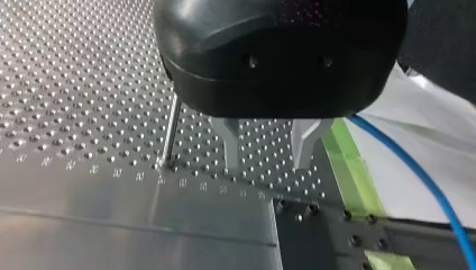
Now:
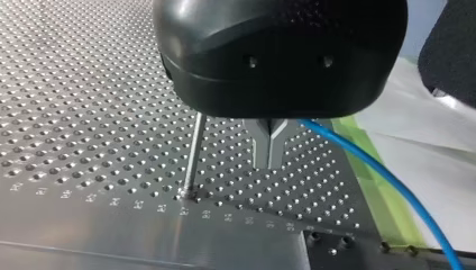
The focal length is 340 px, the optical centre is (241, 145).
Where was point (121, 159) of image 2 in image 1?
[101, 128]
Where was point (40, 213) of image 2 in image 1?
[22, 178]
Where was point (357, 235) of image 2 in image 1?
[322, 204]
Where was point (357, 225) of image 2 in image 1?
[323, 195]
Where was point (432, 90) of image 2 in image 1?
[406, 69]
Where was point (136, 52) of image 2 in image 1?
[115, 21]
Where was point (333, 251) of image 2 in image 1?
[300, 217]
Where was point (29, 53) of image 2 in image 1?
[5, 18]
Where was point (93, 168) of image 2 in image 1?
[73, 136]
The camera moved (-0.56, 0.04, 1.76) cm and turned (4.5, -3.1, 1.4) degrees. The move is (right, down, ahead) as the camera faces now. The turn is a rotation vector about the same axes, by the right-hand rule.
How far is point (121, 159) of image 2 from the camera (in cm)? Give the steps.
Match in image 1: (101, 128)
Lens distortion: small
Without the rotation = (101, 128) rotated by (-4.5, 3.1, -1.4) degrees = (122, 158)
Shift in x = 122 - 121 = 1 px, too small to triangulate
Depth by eye: about 34.2 cm
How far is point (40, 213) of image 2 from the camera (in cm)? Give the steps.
Match in image 1: (22, 178)
Lens distortion: small
Without the rotation = (22, 178) rotated by (-4.5, 3.1, -1.4) degrees = (46, 209)
Shift in x = 46 - 40 = 6 px, too small to triangulate
Depth by eye: about 27.1 cm
